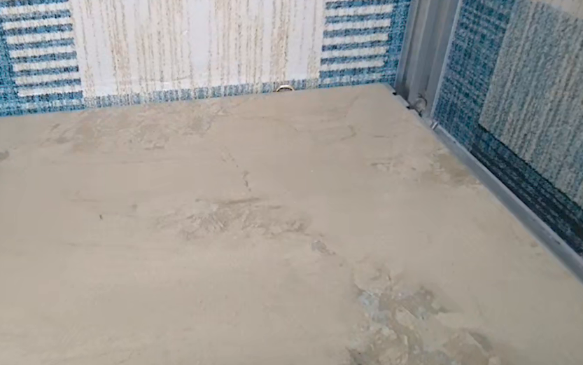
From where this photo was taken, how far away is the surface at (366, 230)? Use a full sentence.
As far as I can tell, the surface at (366, 230) is 335 millimeters from the camera.

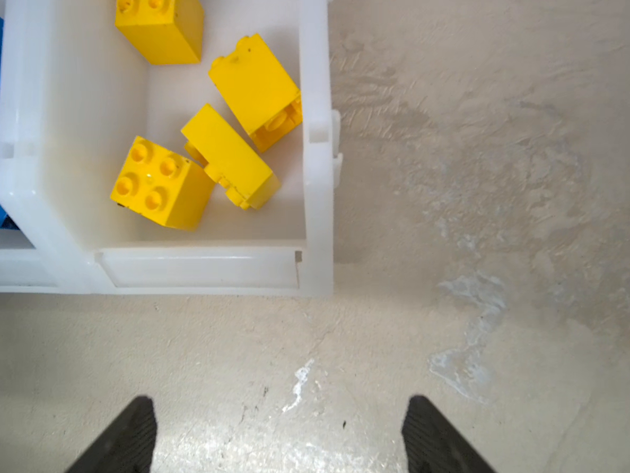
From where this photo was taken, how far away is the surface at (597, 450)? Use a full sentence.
As far as I can tell, the surface at (597, 450) is 187 millimeters from the camera.

